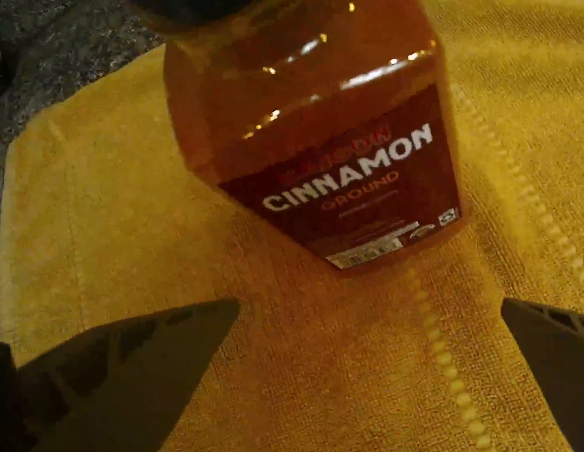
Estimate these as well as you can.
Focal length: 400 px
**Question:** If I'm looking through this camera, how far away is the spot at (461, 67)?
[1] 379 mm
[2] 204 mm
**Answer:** 2

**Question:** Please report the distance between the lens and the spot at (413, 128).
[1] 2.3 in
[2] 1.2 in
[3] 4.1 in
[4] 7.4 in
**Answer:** 3

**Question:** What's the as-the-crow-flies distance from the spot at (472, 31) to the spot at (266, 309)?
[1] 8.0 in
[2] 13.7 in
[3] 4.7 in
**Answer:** 1

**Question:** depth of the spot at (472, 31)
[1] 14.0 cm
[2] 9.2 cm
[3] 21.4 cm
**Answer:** 3

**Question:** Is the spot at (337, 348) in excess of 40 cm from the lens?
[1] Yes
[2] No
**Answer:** 2

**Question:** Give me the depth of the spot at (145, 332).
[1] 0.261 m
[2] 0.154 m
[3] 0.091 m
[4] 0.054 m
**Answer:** 3

